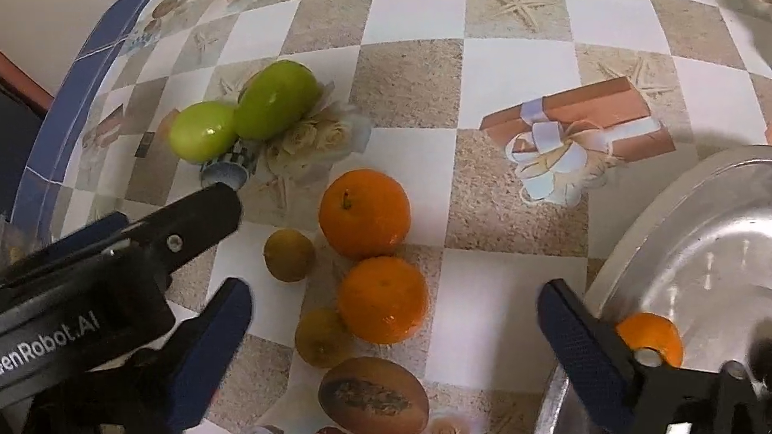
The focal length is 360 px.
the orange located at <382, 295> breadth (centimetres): 3.5
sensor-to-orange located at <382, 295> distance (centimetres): 13.0
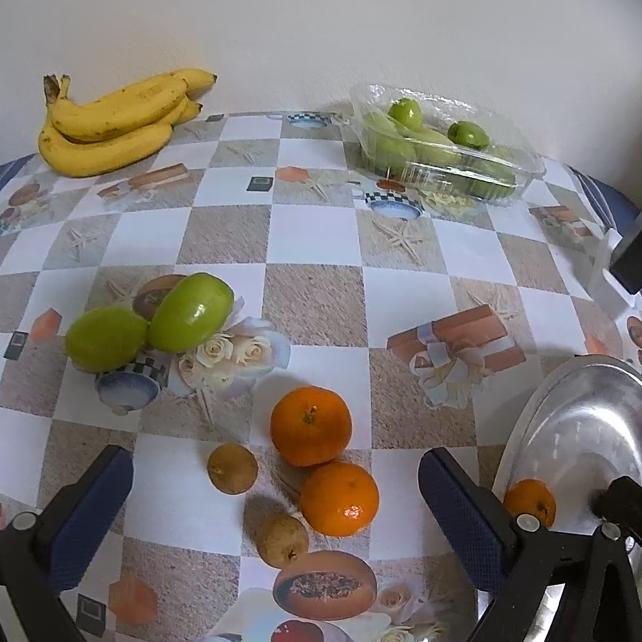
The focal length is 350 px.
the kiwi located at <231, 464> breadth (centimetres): 2.5
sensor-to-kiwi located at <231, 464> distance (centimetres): 15.3
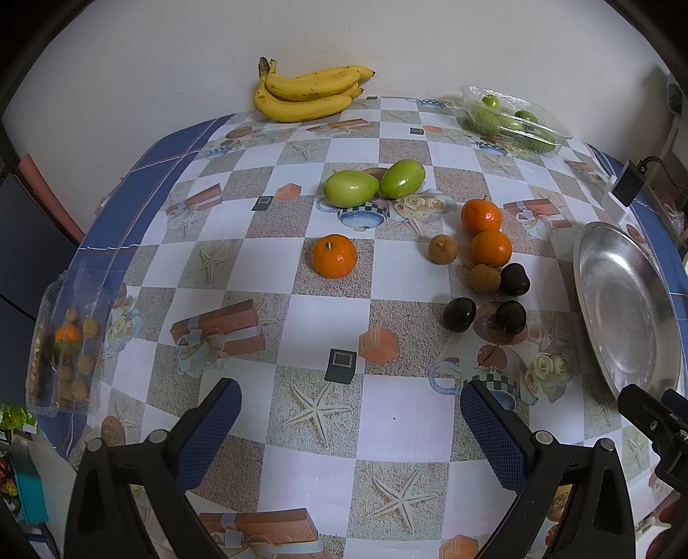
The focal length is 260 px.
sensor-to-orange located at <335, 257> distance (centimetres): 19.7
